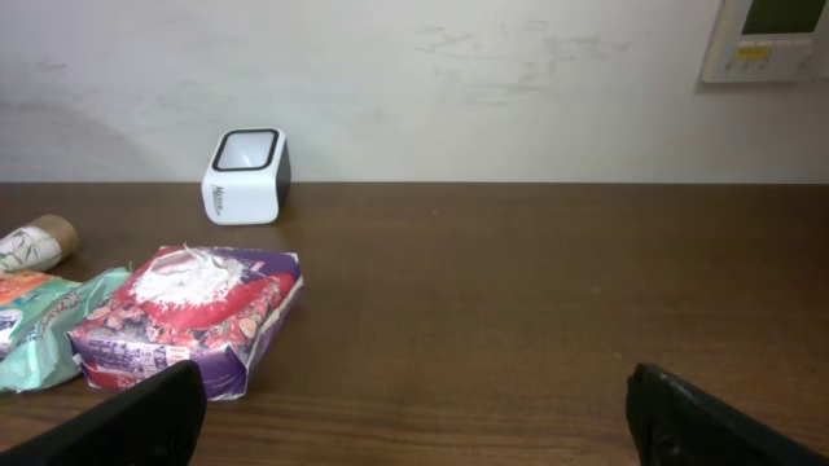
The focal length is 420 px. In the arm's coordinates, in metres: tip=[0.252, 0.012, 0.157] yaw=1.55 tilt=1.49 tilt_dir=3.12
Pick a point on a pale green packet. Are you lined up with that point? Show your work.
Pale green packet: at (39, 366)
Going straight down, the gripper lands: below the image
Error right in the image ~ -0.258 m
Error up in the image ~ 0.134 m
Image right, in the arm's axes = (cos(yaw), sin(yaw)) = (cos(1.55), sin(1.55)) = (0.021, 1.000)
Image up, in the arm's axes = (-sin(yaw), cos(yaw)) = (-1.000, 0.021)
Move = error right * image right + error up * image up = -0.258 * (0.021, 1.000) + 0.134 * (-1.000, 0.021) = (-0.139, -0.255) m
New position = tip + move = (0.252, 0.012) + (-0.139, -0.255) = (0.113, -0.243) m
Length of the move = sqrt((-0.139)**2 + (-0.255)**2) = 0.290 m
Lined up (within 0.02 m)? 0.290 >= 0.02, so no
